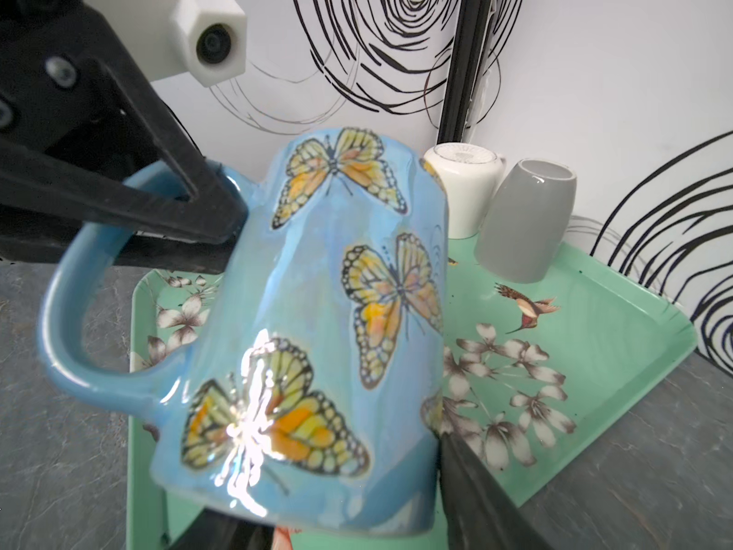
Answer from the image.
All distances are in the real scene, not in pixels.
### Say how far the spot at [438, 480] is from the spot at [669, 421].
About 258 millimeters.

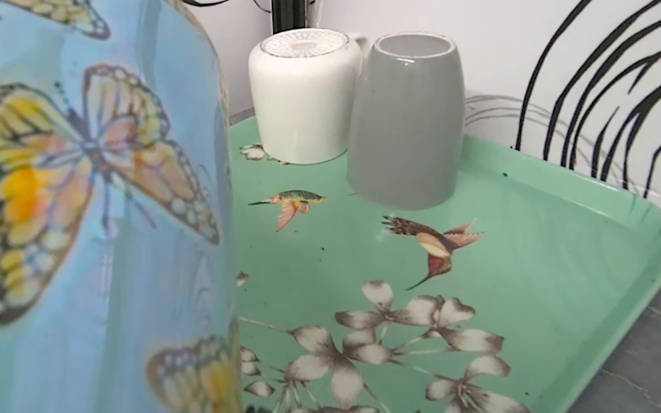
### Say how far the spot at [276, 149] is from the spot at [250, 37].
About 206 millimeters.

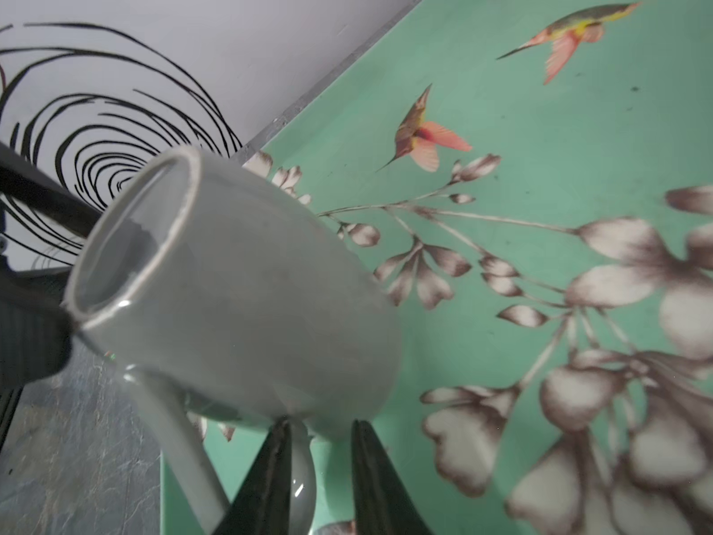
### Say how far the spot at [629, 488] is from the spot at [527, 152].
About 123 millimeters.

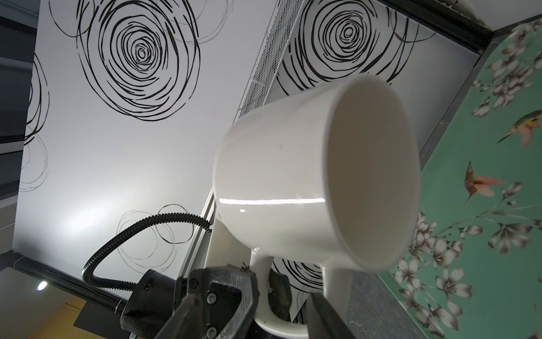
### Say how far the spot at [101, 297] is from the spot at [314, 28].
About 956 millimeters.

